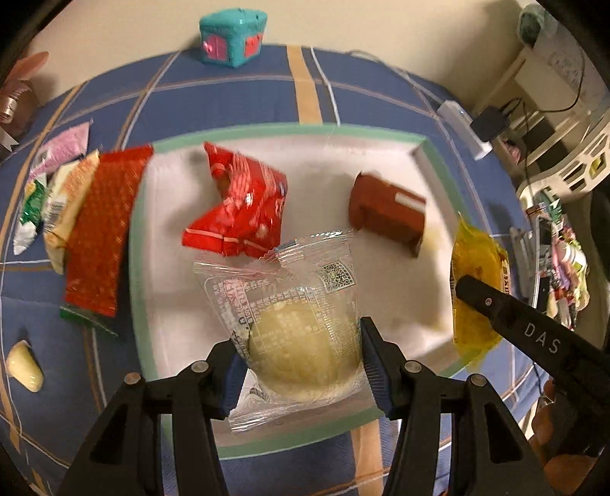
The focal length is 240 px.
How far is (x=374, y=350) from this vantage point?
8.4 centimetres

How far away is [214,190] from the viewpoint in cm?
17.9

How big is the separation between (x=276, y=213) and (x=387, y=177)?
5.26 inches

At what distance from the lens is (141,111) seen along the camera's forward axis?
0.20m

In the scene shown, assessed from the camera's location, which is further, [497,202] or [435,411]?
[497,202]

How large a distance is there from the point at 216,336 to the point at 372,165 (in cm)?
21.1

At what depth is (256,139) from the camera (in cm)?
18.7

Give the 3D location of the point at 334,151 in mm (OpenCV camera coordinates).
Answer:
(29, -96, 221)

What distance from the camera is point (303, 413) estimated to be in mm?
136

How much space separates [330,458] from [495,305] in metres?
0.16

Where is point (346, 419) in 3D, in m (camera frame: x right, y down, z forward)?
(0.028, 0.112, 0.123)

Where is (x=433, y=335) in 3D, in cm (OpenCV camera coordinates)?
(11.5, 7.6, 17.7)

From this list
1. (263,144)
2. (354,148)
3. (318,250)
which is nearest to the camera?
(318,250)

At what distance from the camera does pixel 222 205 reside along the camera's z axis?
0.418 feet

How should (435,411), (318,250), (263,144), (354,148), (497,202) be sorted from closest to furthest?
(435,411) → (318,250) → (263,144) → (354,148) → (497,202)

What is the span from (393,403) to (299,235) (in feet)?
0.46

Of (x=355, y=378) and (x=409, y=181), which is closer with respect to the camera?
(x=355, y=378)

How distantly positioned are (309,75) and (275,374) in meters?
0.35

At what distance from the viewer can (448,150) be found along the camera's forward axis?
28.3 centimetres

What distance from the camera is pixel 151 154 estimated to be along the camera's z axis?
136mm

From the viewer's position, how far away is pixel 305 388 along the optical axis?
0.282 ft

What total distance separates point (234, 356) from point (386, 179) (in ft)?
0.70

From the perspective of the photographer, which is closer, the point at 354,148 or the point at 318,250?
the point at 318,250
